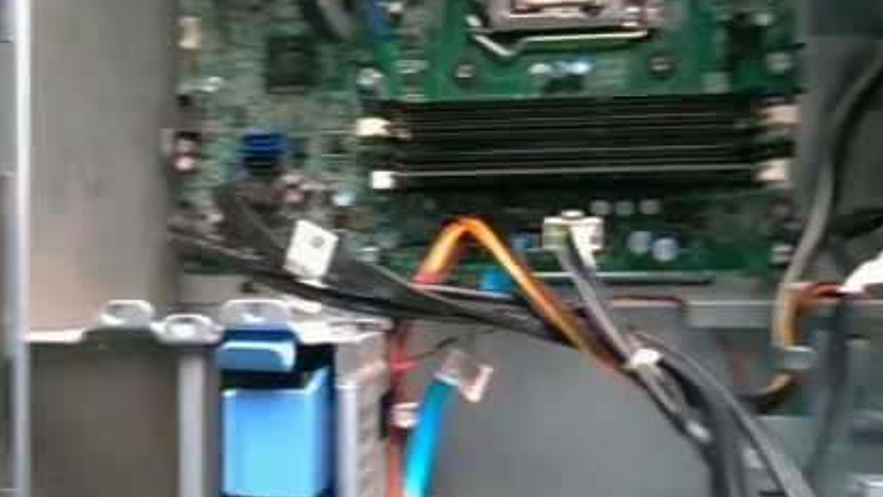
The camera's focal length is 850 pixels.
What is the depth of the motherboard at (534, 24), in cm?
33.9
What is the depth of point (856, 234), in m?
0.32
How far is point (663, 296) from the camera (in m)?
0.33
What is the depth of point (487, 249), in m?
0.30
